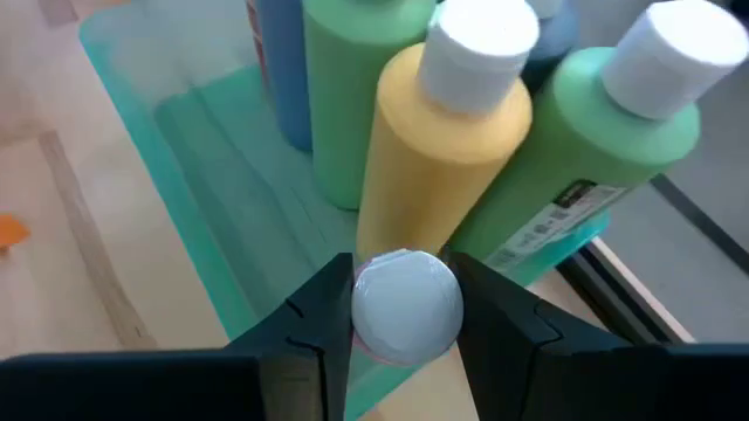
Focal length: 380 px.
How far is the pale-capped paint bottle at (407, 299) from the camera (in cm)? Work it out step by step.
Physical size ≈ 2.7 cm
Edges: (407, 250), (407, 365)
Size in pixels = 365 − 250 = 115 px
Distance from the camera = focal length × physical size / size in pixels = 380 × 2.7 / 115 = 8.9 cm
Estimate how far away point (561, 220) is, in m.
0.150
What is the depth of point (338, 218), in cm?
24.1
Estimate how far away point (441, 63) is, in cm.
9.9
